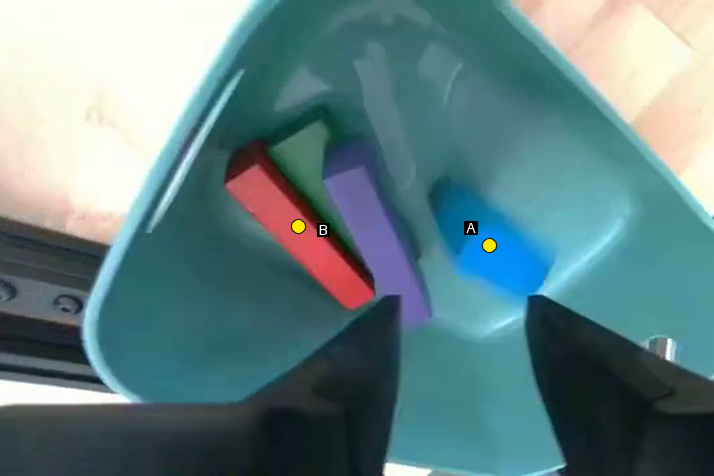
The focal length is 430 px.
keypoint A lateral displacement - 2.1 cm to the right.
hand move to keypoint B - 5.6 cm to the left, 0.7 cm up, 5.5 cm forward.
